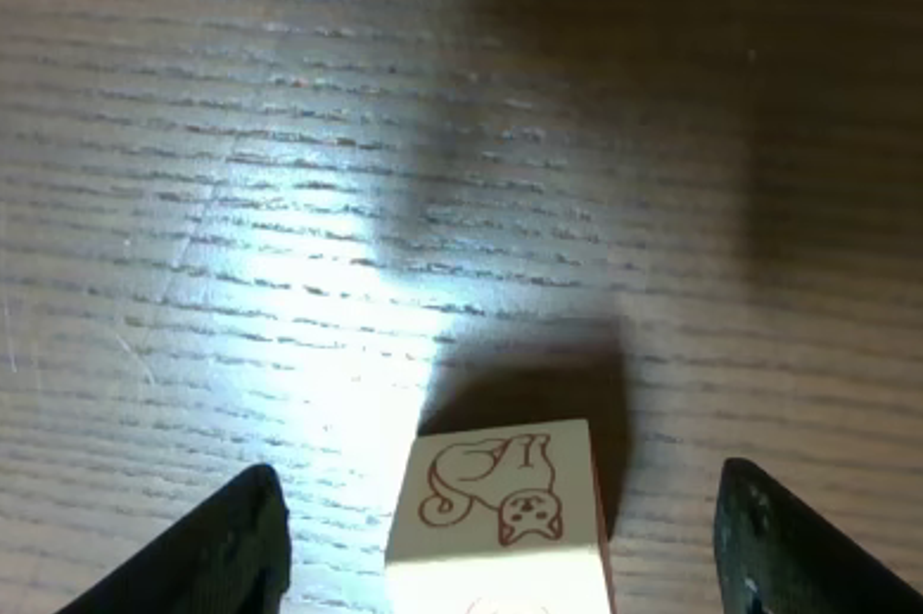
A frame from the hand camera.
From the wrist cam's point of view, where is the block relative to the gripper's aim, horizontally and vertically?
Right by 0.1 inches, down by 0.4 inches
Determine the axial distance between the fingertips and the block.
~0.3 inches
